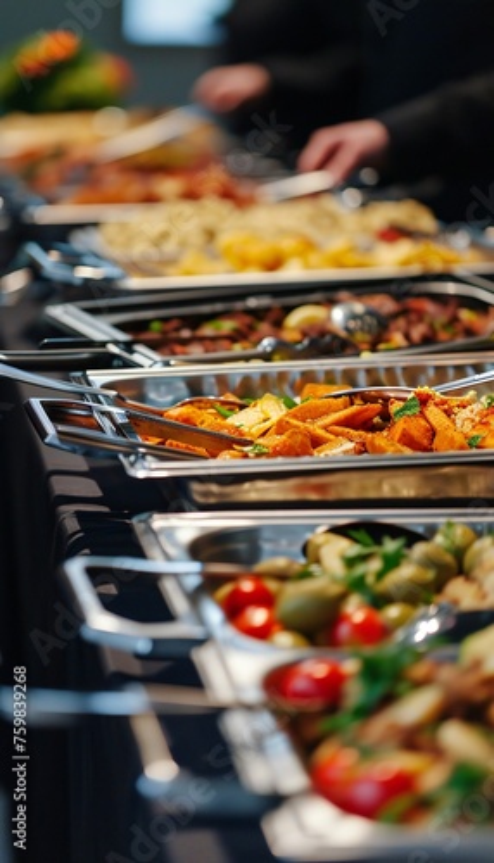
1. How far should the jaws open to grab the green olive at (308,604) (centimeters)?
Approx. 2.0 cm.
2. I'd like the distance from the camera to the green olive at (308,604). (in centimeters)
Approx. 84.0 cm.
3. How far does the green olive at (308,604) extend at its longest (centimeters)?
Approx. 2.8 cm.
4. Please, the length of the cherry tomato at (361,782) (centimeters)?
Approx. 3.5 cm.
